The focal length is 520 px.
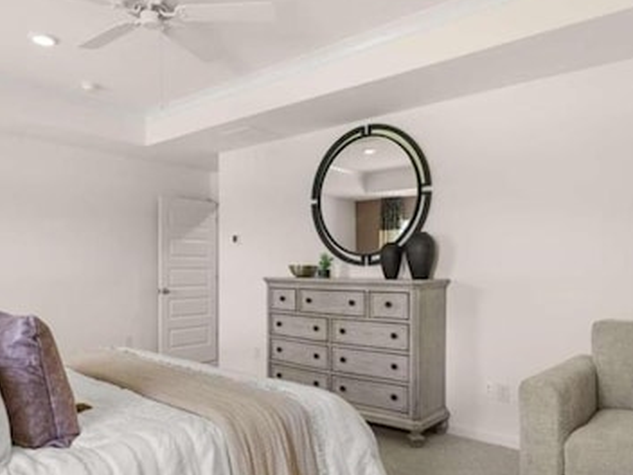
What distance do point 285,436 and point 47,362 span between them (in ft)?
2.62

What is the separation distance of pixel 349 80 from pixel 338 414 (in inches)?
86.4

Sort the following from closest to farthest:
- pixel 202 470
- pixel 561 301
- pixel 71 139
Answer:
pixel 202 470 → pixel 561 301 → pixel 71 139

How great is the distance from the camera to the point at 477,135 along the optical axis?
3591 millimetres

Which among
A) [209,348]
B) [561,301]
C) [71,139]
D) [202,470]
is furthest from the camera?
[209,348]

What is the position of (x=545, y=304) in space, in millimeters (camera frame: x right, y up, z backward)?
(1442, -429, -3255)

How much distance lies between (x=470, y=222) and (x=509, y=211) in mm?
274

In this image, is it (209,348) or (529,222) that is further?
(209,348)

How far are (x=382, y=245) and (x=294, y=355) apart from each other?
1070 mm

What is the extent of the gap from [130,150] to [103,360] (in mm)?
3030

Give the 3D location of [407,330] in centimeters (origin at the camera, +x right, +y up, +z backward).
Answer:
(58, -60, -331)

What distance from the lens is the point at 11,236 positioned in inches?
181

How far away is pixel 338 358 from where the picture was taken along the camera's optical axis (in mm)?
3640

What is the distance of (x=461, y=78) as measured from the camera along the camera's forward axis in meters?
3.25

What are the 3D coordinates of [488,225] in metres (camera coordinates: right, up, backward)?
(1.16, 0.07, -3.52)

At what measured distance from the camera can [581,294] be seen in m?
3.13

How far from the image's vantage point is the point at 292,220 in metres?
4.64

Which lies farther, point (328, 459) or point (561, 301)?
point (561, 301)

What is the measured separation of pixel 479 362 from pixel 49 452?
110 inches

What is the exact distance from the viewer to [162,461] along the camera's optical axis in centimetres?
147

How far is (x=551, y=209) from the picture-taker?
3272 millimetres

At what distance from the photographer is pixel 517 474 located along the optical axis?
284cm

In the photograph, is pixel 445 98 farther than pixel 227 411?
Yes
